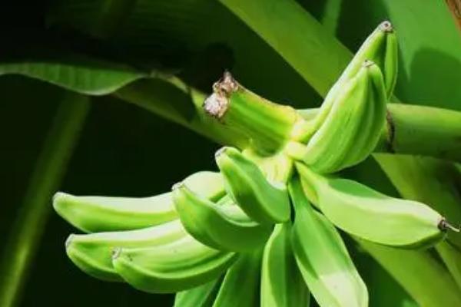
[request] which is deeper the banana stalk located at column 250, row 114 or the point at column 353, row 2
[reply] That's the point at column 353, row 2.
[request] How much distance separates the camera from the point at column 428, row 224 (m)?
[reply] Looks like 1.023 m.
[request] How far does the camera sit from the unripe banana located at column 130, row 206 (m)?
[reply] It's about 1.158 m away.
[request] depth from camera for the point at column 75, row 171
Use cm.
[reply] Roughly 168.6 cm from the viewpoint.
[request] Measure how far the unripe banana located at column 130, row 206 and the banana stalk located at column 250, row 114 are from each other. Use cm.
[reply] Approximately 13.2 cm.
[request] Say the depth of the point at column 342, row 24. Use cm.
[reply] About 162.5 cm.
